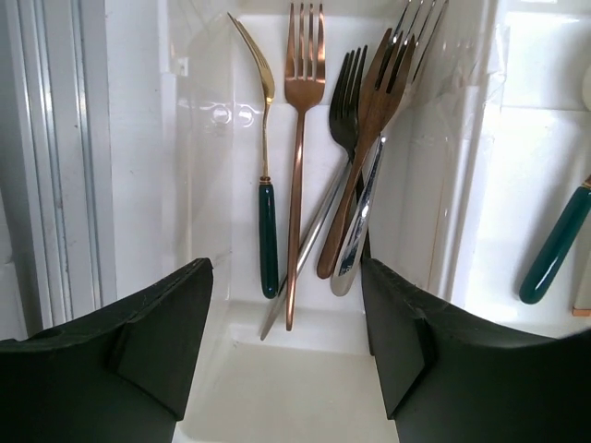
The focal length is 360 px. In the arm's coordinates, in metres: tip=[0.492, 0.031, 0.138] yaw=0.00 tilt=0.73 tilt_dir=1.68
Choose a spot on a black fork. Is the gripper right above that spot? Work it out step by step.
Black fork: pixel (347, 93)
Spot straight below the gripper: (305, 224)
Gap right in the image ~ 0.028 m
Gap up in the image ~ 0.085 m
Image right, in the arm's axes = (cos(yaw), sin(yaw)) = (cos(0.00), sin(0.00)) = (1.000, 0.000)
Image up, in the arm's axes = (-sin(yaw), cos(yaw)) = (0.000, 1.000)
Move = gap right * image right + gap up * image up = 0.028 * (1.000, 0.000) + 0.085 * (0.000, 1.000) = (0.028, 0.085) m
Target = tip + move = (0.492, 0.031) + (0.028, 0.085) = (0.520, 0.116) m
Length of the move = sqrt(0.028**2 + 0.085**2) = 0.089 m
Lined up (within 0.02 m)? 0.089 >= 0.02, so no
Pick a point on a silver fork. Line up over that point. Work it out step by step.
Silver fork: pixel (367, 204)
Spot straight below the gripper: (305, 224)
Gap right in the image ~ 0.042 m
Gap up in the image ~ 0.016 m
Image right, in the arm's axes = (cos(yaw), sin(yaw)) = (cos(0.00), sin(0.00)) = (1.000, 0.000)
Image up, in the arm's axes = (-sin(yaw), cos(yaw)) = (0.000, 1.000)
Move = gap right * image right + gap up * image up = 0.042 * (1.000, 0.000) + 0.016 * (0.000, 1.000) = (0.042, 0.016) m
Target = tip + move = (0.492, 0.031) + (0.042, 0.016) = (0.534, 0.047) m
Length of the move = sqrt(0.042**2 + 0.016**2) = 0.045 m
Lined up to begin with (within 0.02 m)? 0.045 >= 0.02, so no
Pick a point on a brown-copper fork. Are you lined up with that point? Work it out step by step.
Brown-copper fork: pixel (379, 111)
Spot straight below the gripper: (305, 224)
Gap right in the image ~ 0.046 m
Gap up in the image ~ 0.073 m
Image right, in the arm's axes = (cos(yaw), sin(yaw)) = (cos(0.00), sin(0.00)) = (1.000, 0.000)
Image up, in the arm's axes = (-sin(yaw), cos(yaw)) = (0.000, 1.000)
Move = gap right * image right + gap up * image up = 0.046 * (1.000, 0.000) + 0.073 * (0.000, 1.000) = (0.046, 0.073) m
Target = tip + move = (0.492, 0.031) + (0.046, 0.073) = (0.538, 0.104) m
Length of the move = sqrt(0.046**2 + 0.073**2) = 0.086 m
Lined up (within 0.02 m)? 0.086 >= 0.02, so no
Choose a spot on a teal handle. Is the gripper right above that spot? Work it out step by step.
Teal handle: pixel (269, 212)
Spot straight below the gripper: (305, 224)
Gap right in the image ~ -0.024 m
Gap up in the image ~ 0.009 m
Image right, in the arm's axes = (cos(yaw), sin(yaw)) = (cos(0.00), sin(0.00)) = (1.000, 0.000)
Image up, in the arm's axes = (-sin(yaw), cos(yaw)) = (0.000, 1.000)
Move = gap right * image right + gap up * image up = -0.024 * (1.000, 0.000) + 0.009 * (0.000, 1.000) = (-0.024, 0.009) m
Target = tip + move = (0.492, 0.031) + (-0.024, 0.009) = (0.468, 0.040) m
Length of the move = sqrt((-0.024)**2 + 0.009**2) = 0.026 m
Lined up (within 0.02 m)? 0.026 >= 0.02, so no
